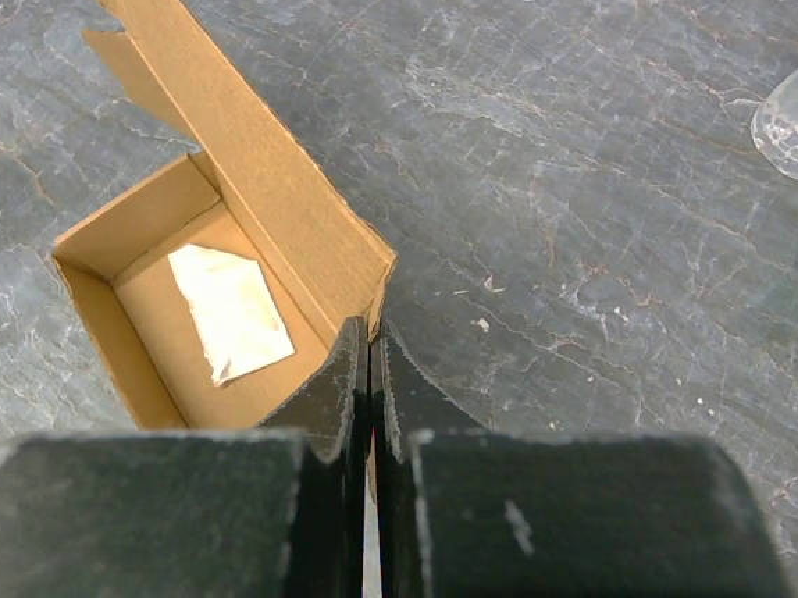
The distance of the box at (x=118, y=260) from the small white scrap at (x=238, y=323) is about 8.7 centimetres.
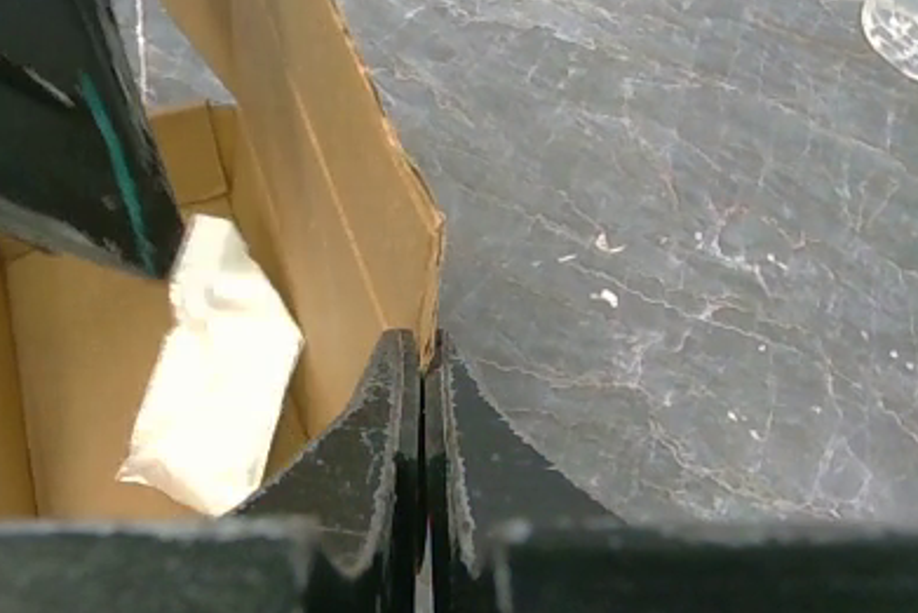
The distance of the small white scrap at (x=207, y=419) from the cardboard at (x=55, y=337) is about 7.7 centimetres.
